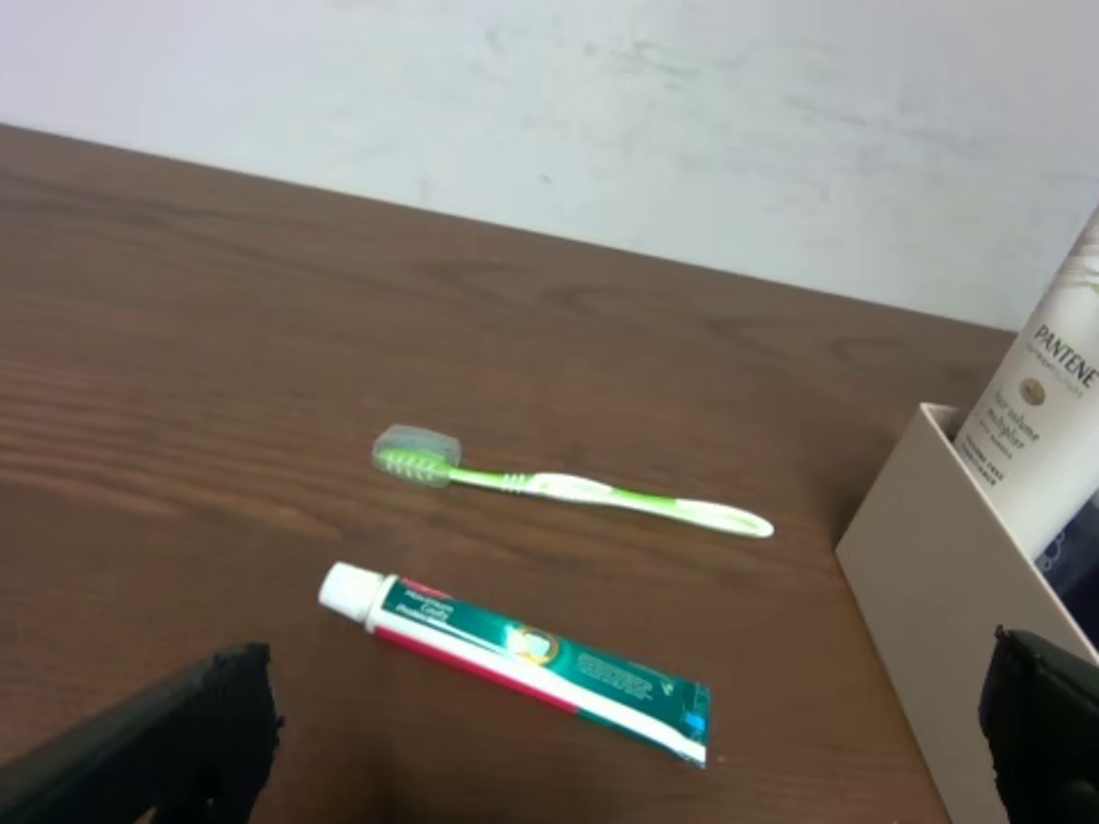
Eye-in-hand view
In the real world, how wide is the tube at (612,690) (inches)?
0.8 inches or so.
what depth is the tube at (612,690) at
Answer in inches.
About 10.2 inches from the camera.
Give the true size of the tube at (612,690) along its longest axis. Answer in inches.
Around 5.7 inches long.
